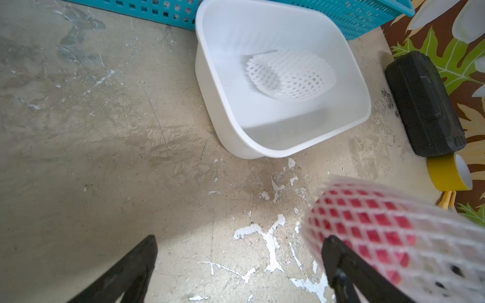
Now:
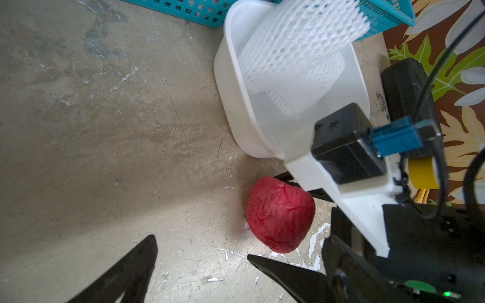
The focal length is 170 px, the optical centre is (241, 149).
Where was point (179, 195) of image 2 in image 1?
[156, 201]
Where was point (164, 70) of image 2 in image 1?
[142, 73]
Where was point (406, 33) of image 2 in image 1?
[408, 29]
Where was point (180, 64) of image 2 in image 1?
[160, 67]
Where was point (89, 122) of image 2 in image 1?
[58, 126]
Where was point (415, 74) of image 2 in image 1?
[422, 66]
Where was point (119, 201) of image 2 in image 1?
[87, 208]
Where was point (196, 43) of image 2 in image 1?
[178, 46]
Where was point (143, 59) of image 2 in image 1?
[120, 62]
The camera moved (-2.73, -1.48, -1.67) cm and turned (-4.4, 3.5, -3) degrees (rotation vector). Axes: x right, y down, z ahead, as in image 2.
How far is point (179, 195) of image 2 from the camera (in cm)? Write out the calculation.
Same point in image 1: (156, 201)
Lens distortion: small
With the camera's turn undone = (156, 201) rotated by (4.4, -3.5, 3) degrees = (142, 184)
Parallax in x = 142 - 179 = -37 px
Pixels from centre = 142 - 241 = -99 px
Depth = (focal length × move right - pixels from centre × move ahead) / parallax = (170 × (-2.73) - (-99) × (-1.67)) / (-37) = (-464.1 - 165.33) / (-37) = -629.43 / (-37) = 17.0 cm
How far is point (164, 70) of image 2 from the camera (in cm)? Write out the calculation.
Same point in image 1: (142, 73)
Lens distortion: small, but non-square pixels can throw off triangulation
Estimated depth ≈ 18.4 cm
